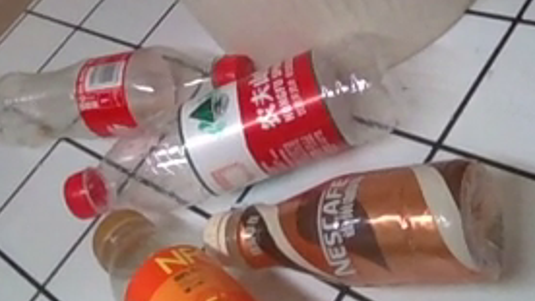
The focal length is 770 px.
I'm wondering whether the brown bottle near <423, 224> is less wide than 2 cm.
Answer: no
